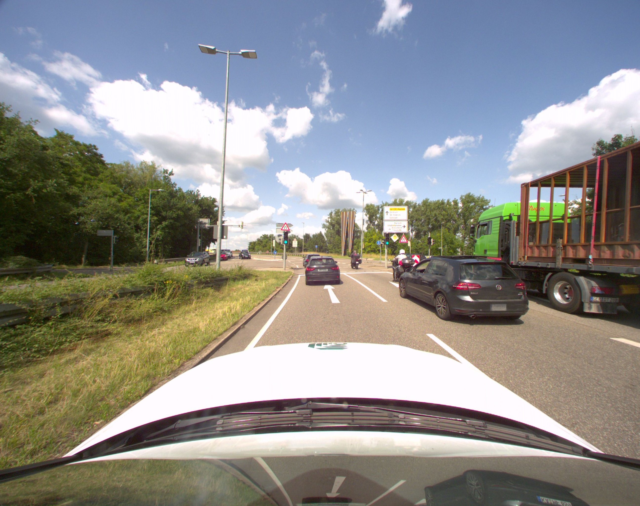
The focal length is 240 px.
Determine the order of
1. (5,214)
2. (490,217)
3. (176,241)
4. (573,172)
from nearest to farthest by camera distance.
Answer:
(573,172) < (490,217) < (5,214) < (176,241)

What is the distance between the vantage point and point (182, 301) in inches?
243

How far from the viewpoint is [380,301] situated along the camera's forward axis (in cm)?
738

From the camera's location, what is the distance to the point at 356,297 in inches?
328

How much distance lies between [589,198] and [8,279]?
11448mm

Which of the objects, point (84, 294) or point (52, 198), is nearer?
point (84, 294)

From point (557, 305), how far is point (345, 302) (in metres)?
5.82

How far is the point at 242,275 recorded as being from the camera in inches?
456

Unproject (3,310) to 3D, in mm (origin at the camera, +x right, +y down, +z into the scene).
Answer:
(-4119, 742, 3072)

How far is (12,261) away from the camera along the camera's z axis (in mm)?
12482

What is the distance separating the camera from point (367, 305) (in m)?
6.99

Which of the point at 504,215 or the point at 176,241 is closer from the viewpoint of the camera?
the point at 504,215

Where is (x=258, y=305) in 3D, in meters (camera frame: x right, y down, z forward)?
(-1.94, 1.54, 7.00)

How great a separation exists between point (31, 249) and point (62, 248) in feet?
23.9

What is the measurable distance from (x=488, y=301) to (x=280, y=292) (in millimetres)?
6974

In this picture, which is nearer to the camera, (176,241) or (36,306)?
(36,306)

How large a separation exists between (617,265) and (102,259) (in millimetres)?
33928

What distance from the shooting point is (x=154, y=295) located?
17.9 feet

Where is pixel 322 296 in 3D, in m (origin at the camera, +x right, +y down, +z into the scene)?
(-0.06, 1.58, 8.56)

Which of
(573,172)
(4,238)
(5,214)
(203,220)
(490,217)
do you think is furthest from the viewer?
(203,220)

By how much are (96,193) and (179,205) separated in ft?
31.1

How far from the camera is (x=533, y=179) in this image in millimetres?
7570

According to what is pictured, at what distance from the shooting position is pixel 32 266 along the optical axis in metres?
13.0
